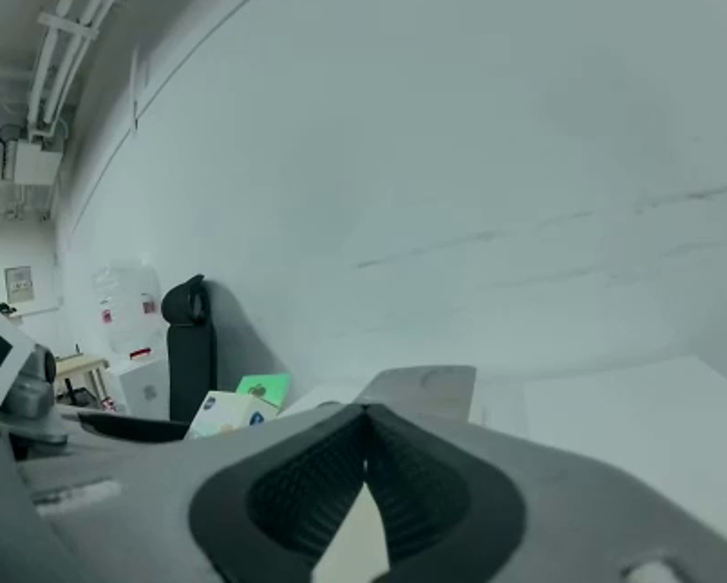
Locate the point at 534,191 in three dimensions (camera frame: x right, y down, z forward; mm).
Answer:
(329, -188, 451)

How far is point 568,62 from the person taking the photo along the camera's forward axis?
1.165ft

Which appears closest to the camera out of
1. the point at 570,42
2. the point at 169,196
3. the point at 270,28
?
the point at 570,42

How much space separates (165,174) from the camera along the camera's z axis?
0.981 metres

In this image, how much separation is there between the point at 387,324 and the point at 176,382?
828 millimetres

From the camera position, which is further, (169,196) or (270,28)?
(169,196)

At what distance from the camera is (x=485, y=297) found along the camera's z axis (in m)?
0.532

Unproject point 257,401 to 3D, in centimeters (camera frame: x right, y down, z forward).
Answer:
(-6.4, 6.8, 15.8)

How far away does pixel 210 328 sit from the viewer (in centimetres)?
74.3

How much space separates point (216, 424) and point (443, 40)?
757mm

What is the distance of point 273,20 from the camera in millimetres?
620

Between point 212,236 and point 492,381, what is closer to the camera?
point 492,381

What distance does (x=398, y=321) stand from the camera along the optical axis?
62.8 centimetres

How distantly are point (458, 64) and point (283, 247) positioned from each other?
63.0 centimetres

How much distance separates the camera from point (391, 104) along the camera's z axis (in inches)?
21.04

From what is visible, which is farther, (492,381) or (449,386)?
(492,381)

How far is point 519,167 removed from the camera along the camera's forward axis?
45.3cm

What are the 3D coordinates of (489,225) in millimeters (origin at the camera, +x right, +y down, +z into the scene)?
(250, -128, 502)

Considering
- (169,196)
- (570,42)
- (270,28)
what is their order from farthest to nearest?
(169,196)
(270,28)
(570,42)

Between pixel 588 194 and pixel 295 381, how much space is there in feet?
2.883

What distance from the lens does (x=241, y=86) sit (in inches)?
28.20

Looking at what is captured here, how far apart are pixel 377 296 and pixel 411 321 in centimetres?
9.9

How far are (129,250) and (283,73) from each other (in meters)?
1.335
